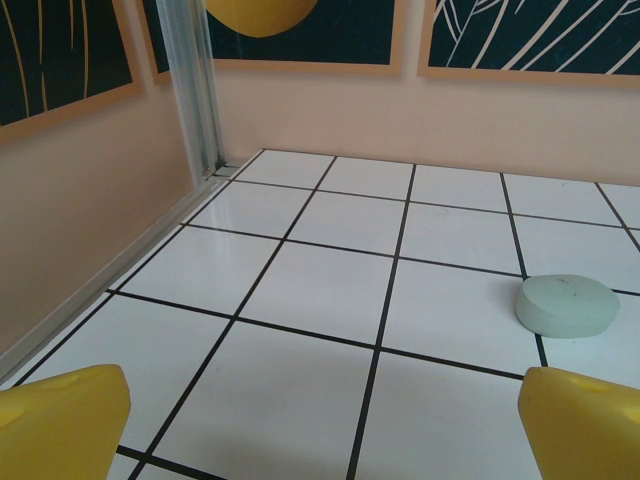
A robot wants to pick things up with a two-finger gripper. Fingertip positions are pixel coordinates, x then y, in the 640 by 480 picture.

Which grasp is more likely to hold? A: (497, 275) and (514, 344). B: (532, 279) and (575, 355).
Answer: B

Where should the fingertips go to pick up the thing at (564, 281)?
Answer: [[516, 287], [572, 349]]

